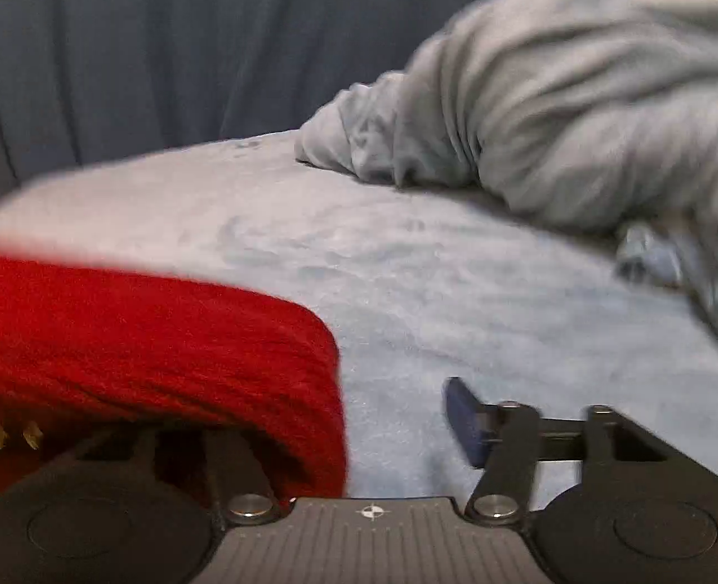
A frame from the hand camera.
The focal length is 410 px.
Which one is deeper in the image, point (131, 236) or point (245, 67)?
Point (245, 67)

Which one is deeper in the image, point (403, 385) or point (52, 135)?
Point (52, 135)

Which one is deeper in the image, point (269, 225) or point (309, 130)?
Point (309, 130)

Find the distance between point (77, 25) and the camera.
30.3 inches

From point (52, 135), how far is point (269, 225)?
37.0 inches

I'd like to know the distance between point (245, 67) and point (403, 385).
41.5 inches

How far off is point (77, 25) from point (131, 236)?
33.1 inches

